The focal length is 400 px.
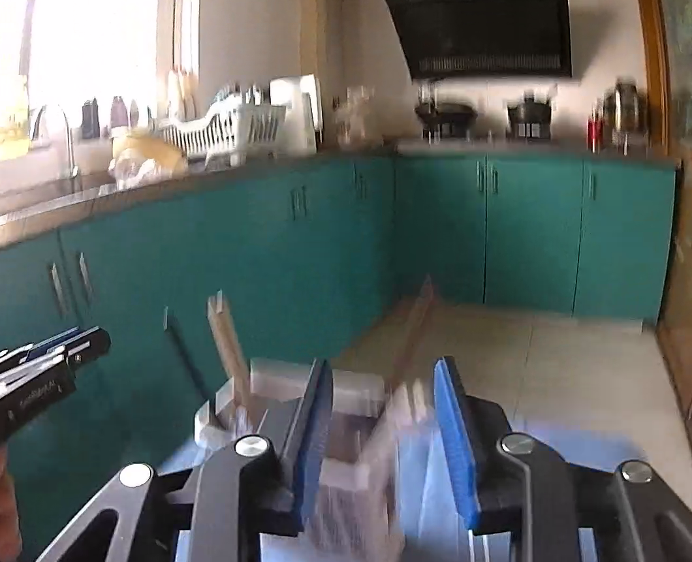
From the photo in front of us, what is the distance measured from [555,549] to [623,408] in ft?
4.589

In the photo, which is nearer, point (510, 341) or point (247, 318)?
point (247, 318)

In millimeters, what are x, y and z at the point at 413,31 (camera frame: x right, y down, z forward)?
(321, -1291, 1768)

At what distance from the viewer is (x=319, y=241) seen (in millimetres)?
1335

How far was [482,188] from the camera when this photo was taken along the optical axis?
1.627 metres

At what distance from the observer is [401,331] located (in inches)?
67.83

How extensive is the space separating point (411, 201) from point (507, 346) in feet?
2.558

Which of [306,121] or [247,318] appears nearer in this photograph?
[247,318]

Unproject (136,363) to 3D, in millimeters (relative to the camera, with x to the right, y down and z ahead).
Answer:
(-447, 176, 760)

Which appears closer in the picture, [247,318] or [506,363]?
[247,318]

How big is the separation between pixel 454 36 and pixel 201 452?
2.051m

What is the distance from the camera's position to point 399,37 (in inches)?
72.04

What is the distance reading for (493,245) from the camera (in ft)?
5.534

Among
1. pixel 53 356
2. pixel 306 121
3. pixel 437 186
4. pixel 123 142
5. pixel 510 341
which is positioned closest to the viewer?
pixel 53 356

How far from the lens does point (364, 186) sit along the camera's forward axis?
1560 millimetres

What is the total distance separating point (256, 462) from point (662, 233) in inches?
71.43

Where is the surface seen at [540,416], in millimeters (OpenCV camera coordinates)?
(606, 438, 1114)

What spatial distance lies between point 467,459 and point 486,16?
2.072m

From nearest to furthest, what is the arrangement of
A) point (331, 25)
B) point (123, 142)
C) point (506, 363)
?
point (123, 142)
point (506, 363)
point (331, 25)

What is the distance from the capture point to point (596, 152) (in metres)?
1.330

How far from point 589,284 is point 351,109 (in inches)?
51.14

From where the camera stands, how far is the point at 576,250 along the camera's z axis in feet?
4.958

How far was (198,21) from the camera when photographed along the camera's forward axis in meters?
1.304
